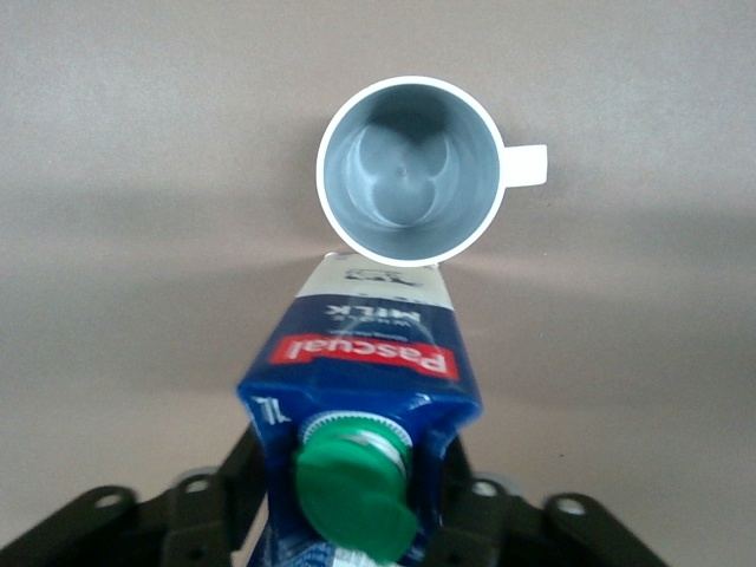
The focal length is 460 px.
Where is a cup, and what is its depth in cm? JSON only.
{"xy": [416, 165], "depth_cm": 28.9}
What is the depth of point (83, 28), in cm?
27.1
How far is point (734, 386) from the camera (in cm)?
32.8
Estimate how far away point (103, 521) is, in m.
0.10
